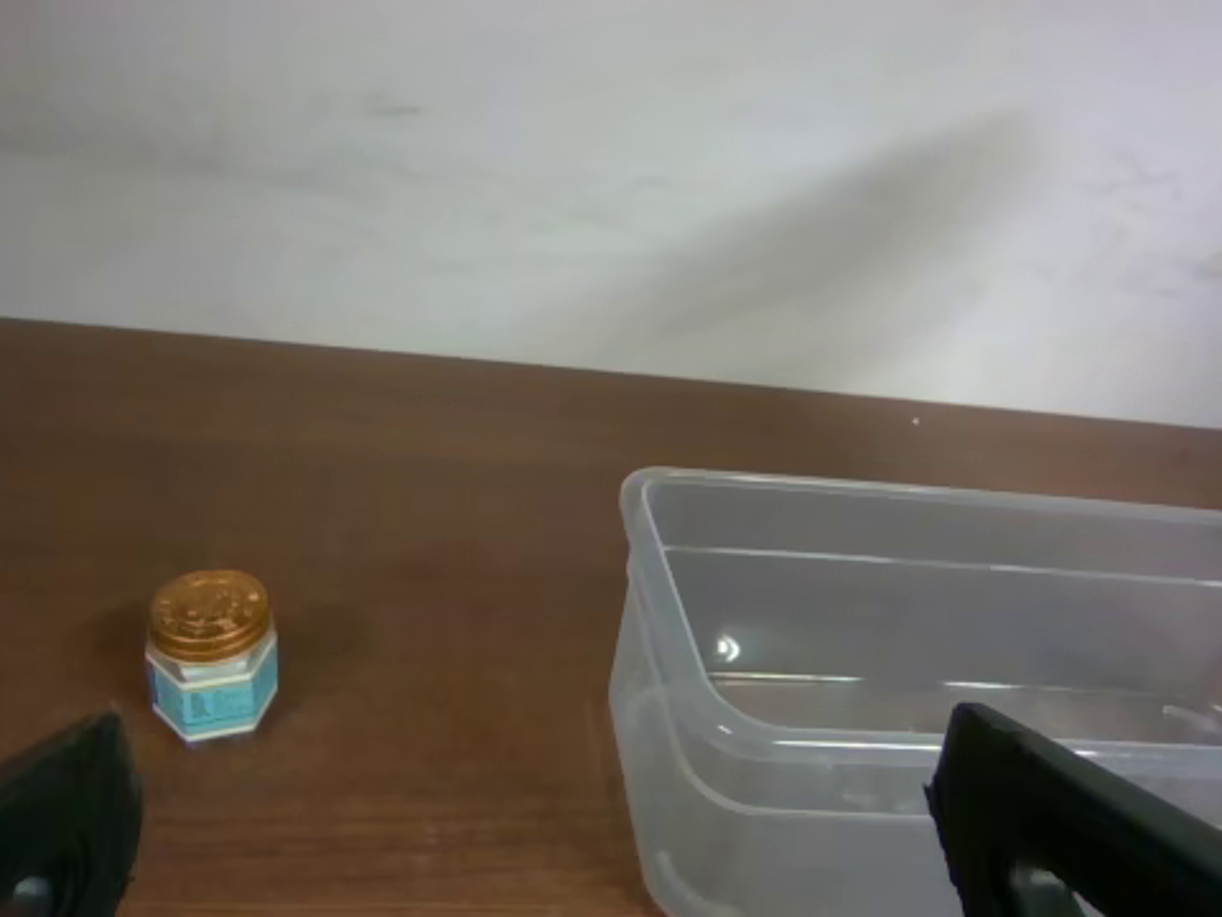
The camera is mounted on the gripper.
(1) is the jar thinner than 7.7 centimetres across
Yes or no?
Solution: yes
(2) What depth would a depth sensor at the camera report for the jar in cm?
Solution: 27.6 centimetres
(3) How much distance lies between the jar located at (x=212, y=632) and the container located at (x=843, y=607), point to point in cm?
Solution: 25.0 centimetres
